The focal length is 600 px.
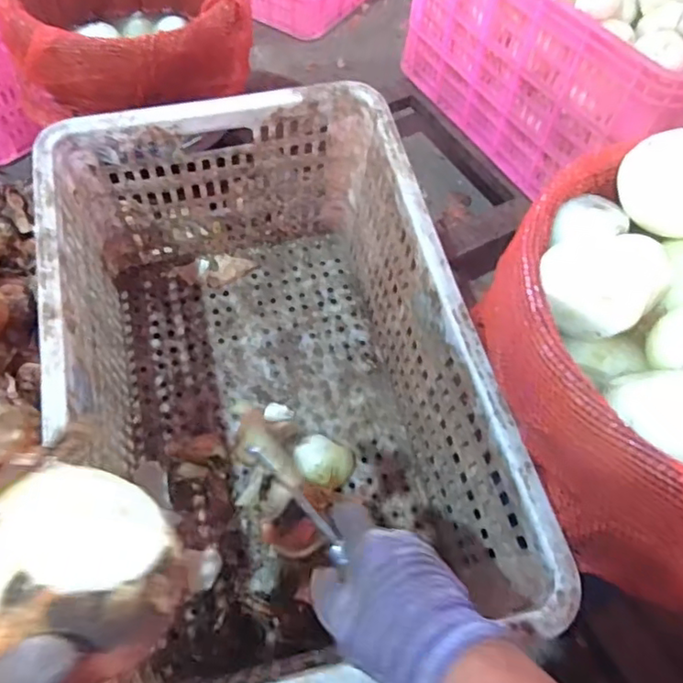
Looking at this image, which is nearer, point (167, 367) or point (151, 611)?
point (151, 611)

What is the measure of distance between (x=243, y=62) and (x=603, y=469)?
732 millimetres

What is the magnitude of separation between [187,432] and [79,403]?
23.3 cm

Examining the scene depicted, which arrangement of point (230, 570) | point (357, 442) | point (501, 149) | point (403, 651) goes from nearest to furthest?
point (403, 651) → point (230, 570) → point (357, 442) → point (501, 149)

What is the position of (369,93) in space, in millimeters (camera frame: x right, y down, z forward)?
(28, -265, 621)

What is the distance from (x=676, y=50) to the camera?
66.5cm

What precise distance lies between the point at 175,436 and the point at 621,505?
1.622ft

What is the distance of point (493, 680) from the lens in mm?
319

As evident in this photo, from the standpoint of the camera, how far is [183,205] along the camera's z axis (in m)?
0.711

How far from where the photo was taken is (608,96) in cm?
74.8

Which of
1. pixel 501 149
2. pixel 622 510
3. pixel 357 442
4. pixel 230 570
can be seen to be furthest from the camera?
pixel 501 149

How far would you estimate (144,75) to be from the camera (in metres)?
0.746

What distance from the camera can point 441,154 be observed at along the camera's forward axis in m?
1.140

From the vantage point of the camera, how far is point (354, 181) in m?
0.742

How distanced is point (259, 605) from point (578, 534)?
34.7cm

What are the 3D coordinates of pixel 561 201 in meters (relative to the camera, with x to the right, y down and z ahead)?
(0.167, -0.109, 0.462)

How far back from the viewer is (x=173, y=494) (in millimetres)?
670

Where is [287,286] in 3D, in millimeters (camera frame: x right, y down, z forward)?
(-76, -77, 819)

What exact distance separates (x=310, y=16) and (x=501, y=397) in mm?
1127

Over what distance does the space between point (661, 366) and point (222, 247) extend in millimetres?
572

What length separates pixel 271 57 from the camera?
131.1 cm

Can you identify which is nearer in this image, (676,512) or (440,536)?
(676,512)

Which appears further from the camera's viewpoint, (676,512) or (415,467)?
(415,467)
